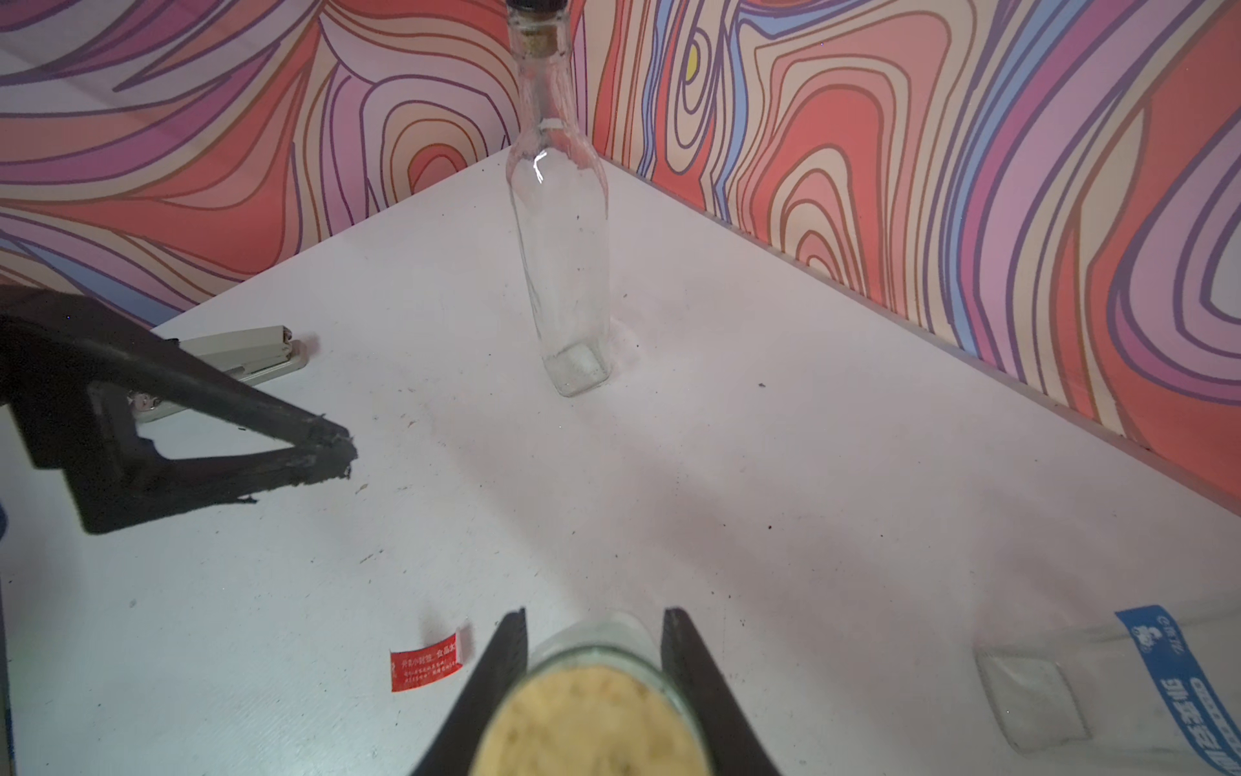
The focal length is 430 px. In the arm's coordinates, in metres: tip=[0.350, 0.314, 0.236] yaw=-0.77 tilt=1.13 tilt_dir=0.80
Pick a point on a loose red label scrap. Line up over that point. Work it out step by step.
Loose red label scrap: pixel (426, 661)
Going straight down, the gripper lands at: (602, 711)
Offset right in the image ≈ -0.117 m
Offset up in the image ≈ 0.024 m
Image right, in the arm's axes = (cos(yaw), sin(yaw)) = (cos(-0.77), sin(-0.77)) = (0.718, -0.696)
Image up, in the arm's axes = (-sin(yaw), cos(yaw)) = (0.696, 0.718)
Move = offset right * image right + offset up * image up = -0.117 * (0.718, -0.696) + 0.024 * (0.696, 0.718) = (-0.067, 0.099) m
New position = tip + move = (0.350, 0.314) + (-0.067, 0.099) = (0.283, 0.413) m
Length of the move = sqrt((-0.067)^2 + 0.099^2) = 0.120 m
Already lined up (within 0.02 m)? 0.120 >= 0.02, so no
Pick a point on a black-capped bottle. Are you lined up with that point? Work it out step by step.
Black-capped bottle: pixel (559, 269)
Going straight down, the gripper lands at: (602, 711)
Offset right in the image ≈ -0.030 m
Offset up in the image ≈ 0.223 m
Image right, in the arm's axes = (cos(yaw), sin(yaw)) = (cos(-0.77), sin(-0.77)) = (0.718, -0.696)
Image up, in the arm's axes = (-sin(yaw), cos(yaw)) = (0.696, 0.718)
Move = offset right * image right + offset up * image up = -0.030 * (0.718, -0.696) + 0.223 * (0.696, 0.718) = (0.134, 0.181) m
New position = tip + move = (0.350, 0.314) + (0.134, 0.181) = (0.484, 0.495) m
Length of the move = sqrt(0.134^2 + 0.181^2) = 0.225 m
Lined up (within 0.02 m)? 0.225 >= 0.02, so no
